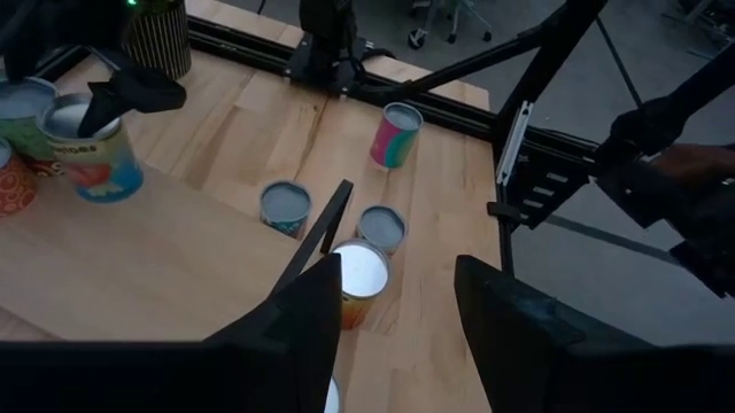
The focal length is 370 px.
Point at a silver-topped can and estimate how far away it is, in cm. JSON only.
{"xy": [284, 196], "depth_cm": 47.4}
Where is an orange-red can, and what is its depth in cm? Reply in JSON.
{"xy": [18, 188], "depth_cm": 37.4}
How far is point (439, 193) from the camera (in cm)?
62.4
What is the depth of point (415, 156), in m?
0.664
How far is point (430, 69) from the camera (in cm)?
261.7
